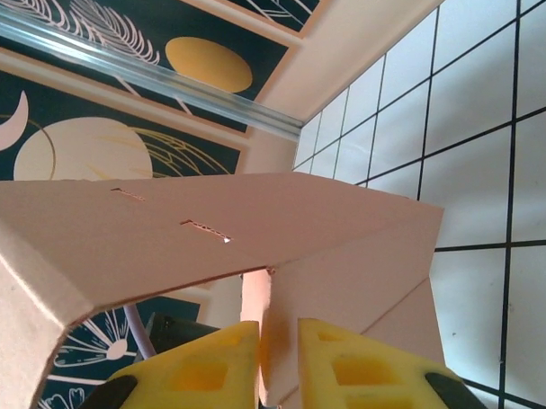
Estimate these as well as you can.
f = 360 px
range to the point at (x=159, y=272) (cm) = 7.3
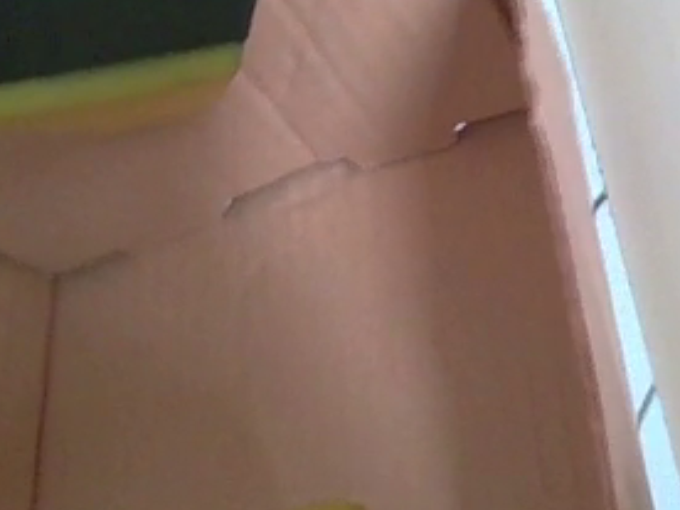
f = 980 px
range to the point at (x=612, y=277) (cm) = 44.7
